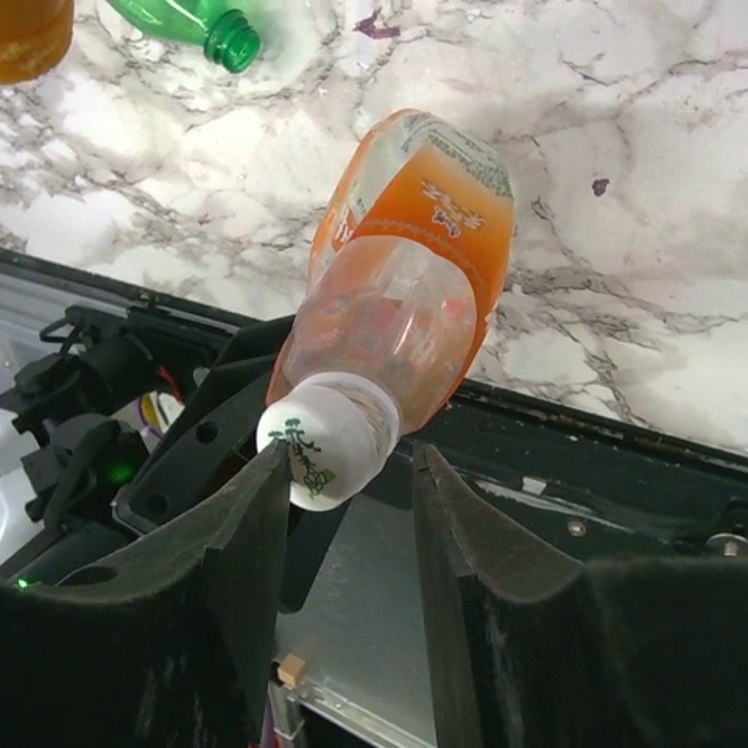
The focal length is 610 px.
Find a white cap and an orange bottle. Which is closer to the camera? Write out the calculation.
White cap: pixel (337, 451), depth: about 14.4 cm
Orange bottle: pixel (413, 237), depth: about 17.9 cm
Compare the depths: 14.4 < 17.9
Answer: white cap
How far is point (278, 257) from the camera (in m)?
0.449
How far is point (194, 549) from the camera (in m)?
0.083
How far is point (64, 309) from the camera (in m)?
0.632
